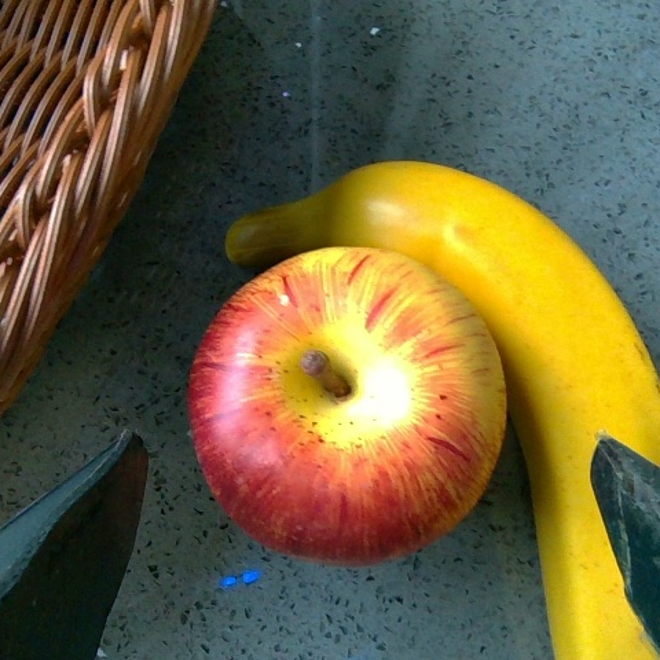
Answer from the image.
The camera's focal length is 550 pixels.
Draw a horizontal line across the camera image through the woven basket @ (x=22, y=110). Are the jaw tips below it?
yes
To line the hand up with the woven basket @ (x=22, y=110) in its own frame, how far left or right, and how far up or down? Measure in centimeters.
10.1 cm to the left, 4.5 cm up
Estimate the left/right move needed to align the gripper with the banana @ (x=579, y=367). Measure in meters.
0.057 m to the right
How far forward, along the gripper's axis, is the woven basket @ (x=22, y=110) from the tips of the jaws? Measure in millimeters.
108 mm
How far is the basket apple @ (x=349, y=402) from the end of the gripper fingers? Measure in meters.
0.017 m
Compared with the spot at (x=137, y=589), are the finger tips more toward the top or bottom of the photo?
top
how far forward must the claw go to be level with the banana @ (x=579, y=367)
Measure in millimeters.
36 mm
